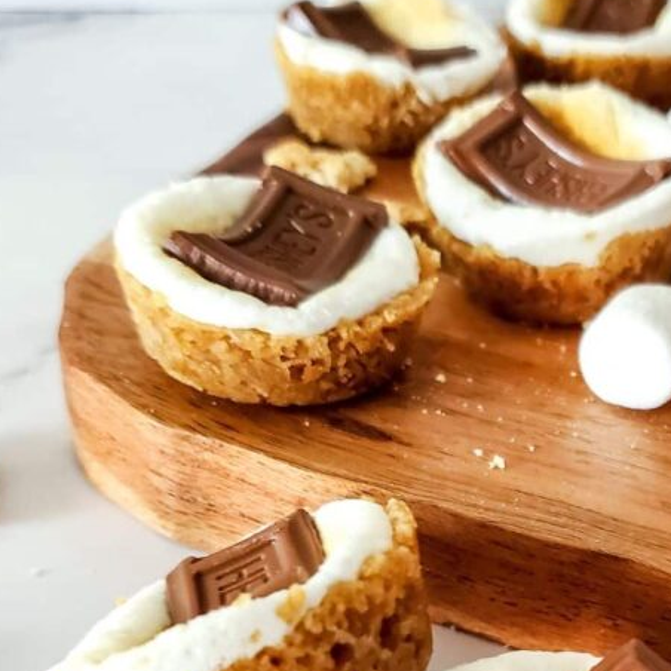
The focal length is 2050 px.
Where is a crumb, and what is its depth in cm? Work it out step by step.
Pixel: (322, 164)
Edges: (266, 150), (373, 175)
Size in the image = √((373 - 266)² + (175 - 150)²) = 110 px
Physical size ≈ 1.6 cm
Distance from the camera = focal length × physical size / size in the image = 2050 × 1.6 / 110 = 29.8 cm
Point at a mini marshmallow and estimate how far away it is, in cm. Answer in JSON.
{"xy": [643, 346], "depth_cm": 25.8}
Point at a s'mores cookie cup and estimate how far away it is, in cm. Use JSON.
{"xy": [245, 662], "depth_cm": 21.0}
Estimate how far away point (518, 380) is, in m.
0.270
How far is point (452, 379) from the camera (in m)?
0.269
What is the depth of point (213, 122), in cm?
37.8
